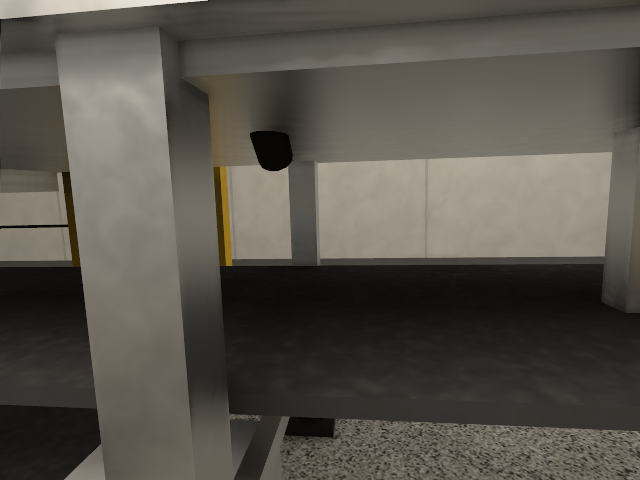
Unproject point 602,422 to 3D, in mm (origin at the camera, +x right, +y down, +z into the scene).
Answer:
(443, 286, 579)

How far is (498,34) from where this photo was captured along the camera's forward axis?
15.24 inches

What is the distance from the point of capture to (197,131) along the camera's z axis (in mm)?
473

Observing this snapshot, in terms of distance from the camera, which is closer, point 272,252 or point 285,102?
point 285,102

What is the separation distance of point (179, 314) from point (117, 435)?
0.183 metres

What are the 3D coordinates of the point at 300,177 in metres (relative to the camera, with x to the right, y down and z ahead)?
(-0.088, -0.282, 1.668)

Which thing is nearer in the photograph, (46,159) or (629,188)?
(629,188)

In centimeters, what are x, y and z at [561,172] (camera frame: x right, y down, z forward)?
(298.1, -83.3, 455.8)

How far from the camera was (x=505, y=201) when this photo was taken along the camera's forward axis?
4.676m

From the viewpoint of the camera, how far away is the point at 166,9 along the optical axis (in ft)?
1.156

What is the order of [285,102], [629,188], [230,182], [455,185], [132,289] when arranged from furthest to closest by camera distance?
[230,182], [455,185], [629,188], [285,102], [132,289]

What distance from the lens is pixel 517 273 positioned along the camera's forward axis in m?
1.456

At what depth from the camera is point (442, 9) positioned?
14.48 inches

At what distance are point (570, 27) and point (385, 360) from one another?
0.605m

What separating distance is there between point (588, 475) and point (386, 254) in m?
3.535

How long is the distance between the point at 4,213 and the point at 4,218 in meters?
0.075

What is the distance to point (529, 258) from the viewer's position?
4.727 m

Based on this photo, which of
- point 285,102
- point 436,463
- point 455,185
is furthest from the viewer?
point 455,185

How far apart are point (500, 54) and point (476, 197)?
4694 millimetres

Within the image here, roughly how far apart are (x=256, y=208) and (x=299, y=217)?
3.457 metres

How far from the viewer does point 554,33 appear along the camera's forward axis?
1.251 ft

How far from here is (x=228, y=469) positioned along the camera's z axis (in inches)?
22.24

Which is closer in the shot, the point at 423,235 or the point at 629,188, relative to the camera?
the point at 629,188
